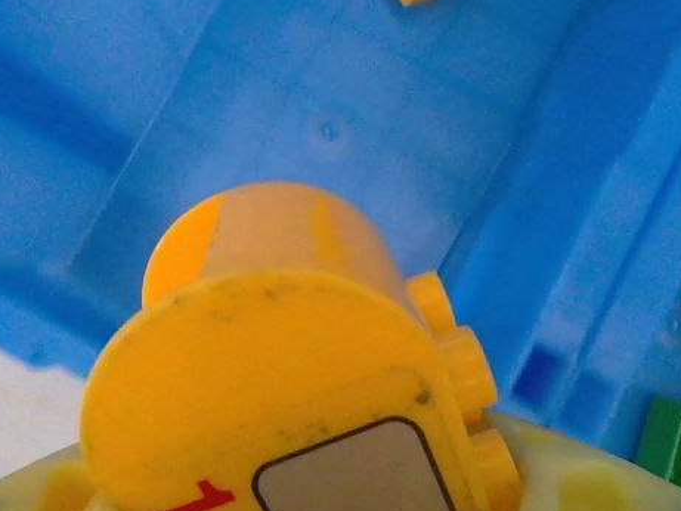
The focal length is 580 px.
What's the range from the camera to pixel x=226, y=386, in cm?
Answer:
6.3 centimetres
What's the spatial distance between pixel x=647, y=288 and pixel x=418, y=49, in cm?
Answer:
14.5 centimetres
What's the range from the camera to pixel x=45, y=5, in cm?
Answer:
13.7 centimetres
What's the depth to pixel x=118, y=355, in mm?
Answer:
61 millimetres
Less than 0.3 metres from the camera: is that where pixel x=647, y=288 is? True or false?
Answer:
true
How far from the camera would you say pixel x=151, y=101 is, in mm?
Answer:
213 millimetres
